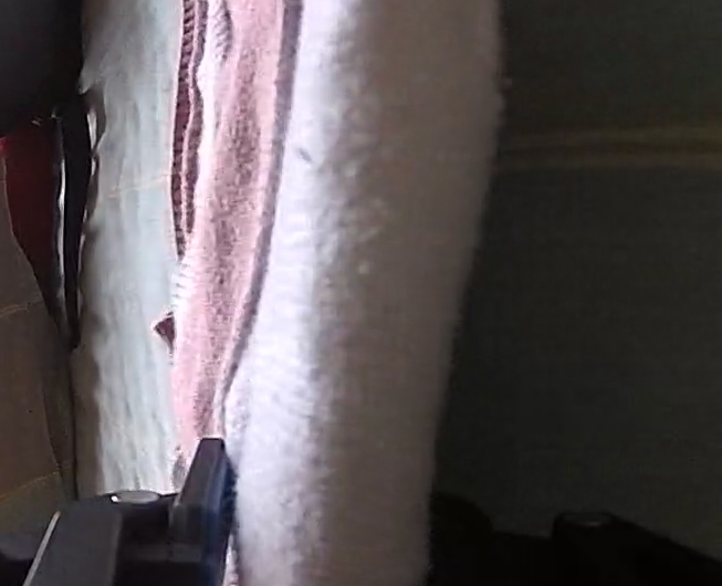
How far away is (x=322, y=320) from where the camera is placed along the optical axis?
0.294 ft

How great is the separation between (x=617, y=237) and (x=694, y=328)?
22mm

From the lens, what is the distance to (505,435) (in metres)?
0.159

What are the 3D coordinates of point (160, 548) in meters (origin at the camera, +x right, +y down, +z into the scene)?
(-0.024, 0.031, 0.094)

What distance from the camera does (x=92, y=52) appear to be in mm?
610

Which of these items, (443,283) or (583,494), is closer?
(443,283)

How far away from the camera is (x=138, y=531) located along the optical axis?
9.5 cm

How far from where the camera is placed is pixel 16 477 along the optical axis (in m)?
0.664

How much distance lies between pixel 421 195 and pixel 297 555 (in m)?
0.042

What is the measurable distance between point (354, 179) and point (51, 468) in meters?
0.649

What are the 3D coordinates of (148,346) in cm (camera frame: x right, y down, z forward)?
(-11.1, 2.9, 42.3)

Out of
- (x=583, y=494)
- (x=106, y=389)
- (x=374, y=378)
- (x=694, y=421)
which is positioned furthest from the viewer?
(x=106, y=389)

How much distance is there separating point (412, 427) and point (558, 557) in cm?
2.3

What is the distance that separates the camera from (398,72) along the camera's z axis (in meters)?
0.089

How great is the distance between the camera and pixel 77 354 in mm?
646

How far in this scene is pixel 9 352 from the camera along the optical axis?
26.72 inches

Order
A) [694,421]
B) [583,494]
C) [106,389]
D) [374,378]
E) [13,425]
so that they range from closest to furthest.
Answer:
[374,378] < [694,421] < [583,494] < [106,389] < [13,425]

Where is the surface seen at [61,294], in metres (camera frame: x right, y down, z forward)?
(-0.247, 0.002, 0.652)

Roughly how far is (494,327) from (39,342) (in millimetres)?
616

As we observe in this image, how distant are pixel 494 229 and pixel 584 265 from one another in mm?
25

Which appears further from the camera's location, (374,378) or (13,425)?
(13,425)

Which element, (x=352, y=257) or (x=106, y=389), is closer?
(x=352, y=257)

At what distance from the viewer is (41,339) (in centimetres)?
69.3
